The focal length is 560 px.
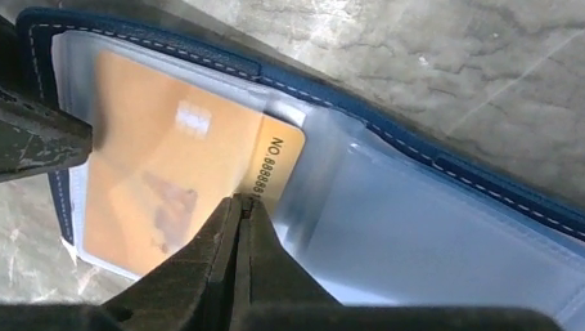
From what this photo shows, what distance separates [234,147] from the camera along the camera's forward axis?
0.456 ft

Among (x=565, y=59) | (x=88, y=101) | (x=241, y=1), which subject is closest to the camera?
(x=565, y=59)

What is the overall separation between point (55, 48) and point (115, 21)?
1.8 centimetres

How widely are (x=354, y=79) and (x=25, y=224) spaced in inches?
6.48

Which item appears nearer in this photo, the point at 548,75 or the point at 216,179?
the point at 548,75

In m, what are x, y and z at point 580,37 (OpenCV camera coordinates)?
(0.051, -0.023, 0.100)

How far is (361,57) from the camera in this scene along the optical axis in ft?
0.39

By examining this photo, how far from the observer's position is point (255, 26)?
0.411 feet

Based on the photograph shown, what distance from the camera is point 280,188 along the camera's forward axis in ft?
0.47

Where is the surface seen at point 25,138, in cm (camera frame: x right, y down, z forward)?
(-6.2, -0.6, 12.6)

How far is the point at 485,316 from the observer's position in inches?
1.34

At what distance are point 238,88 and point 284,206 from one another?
0.111 feet

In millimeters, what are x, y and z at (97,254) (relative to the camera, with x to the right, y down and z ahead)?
(-65, 29, 184)

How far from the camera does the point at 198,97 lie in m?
0.13

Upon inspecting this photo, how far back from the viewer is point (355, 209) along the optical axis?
0.446 ft

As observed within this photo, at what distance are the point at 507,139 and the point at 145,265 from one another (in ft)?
0.38

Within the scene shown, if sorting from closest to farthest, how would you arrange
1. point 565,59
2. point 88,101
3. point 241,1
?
point 565,59, point 241,1, point 88,101

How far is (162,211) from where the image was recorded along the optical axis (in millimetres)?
161

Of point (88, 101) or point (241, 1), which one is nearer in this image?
point (241, 1)

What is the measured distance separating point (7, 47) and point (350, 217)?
9.3 centimetres

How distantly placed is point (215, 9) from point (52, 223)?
12.9 cm

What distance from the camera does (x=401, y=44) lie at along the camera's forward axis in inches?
4.48
